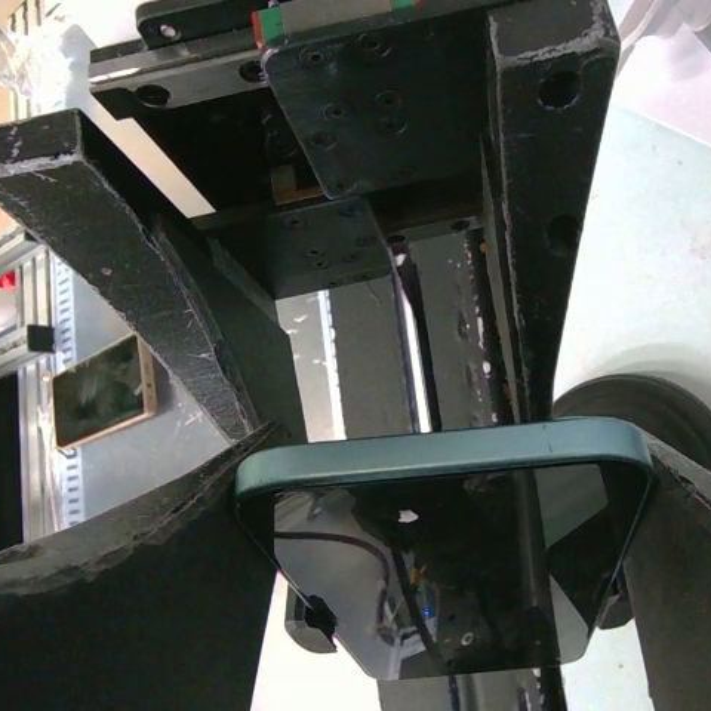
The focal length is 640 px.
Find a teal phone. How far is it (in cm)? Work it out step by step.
Position in the image: (443, 536)
Opposite edges: (280, 569), (629, 536)
Apparent span = √((629 - 280)² + (569 - 536)²) = 351 px
Physical span ≈ 6.7 cm
Depth = focal length · physical span / apparent span = 640 · 6.7 / 351 = 12.2 cm
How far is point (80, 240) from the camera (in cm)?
11.9
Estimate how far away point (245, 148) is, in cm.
14.6
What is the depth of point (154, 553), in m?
0.079
